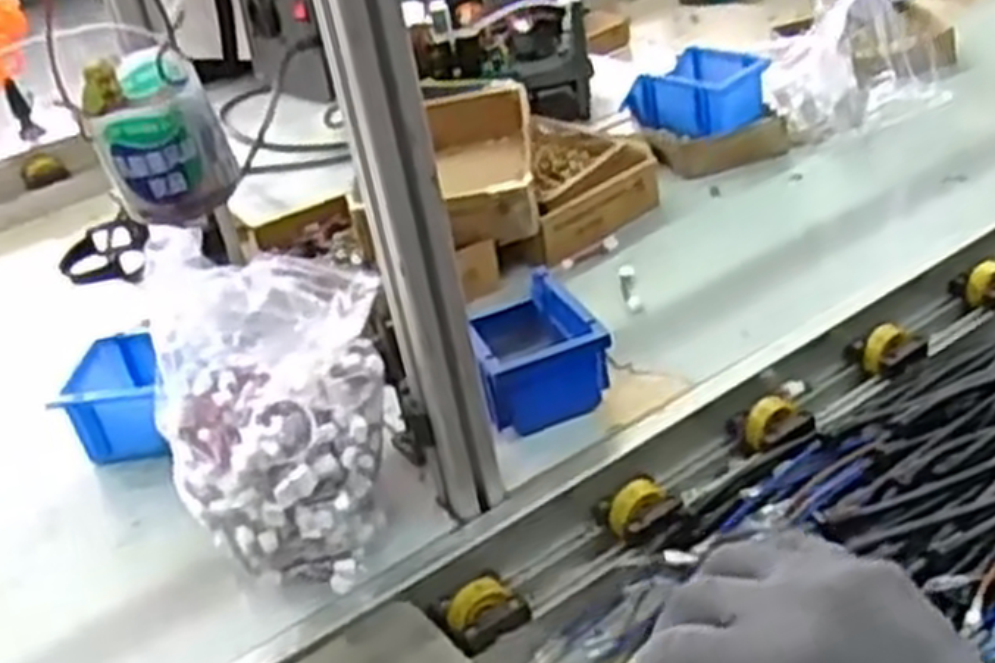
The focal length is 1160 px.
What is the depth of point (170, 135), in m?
0.571
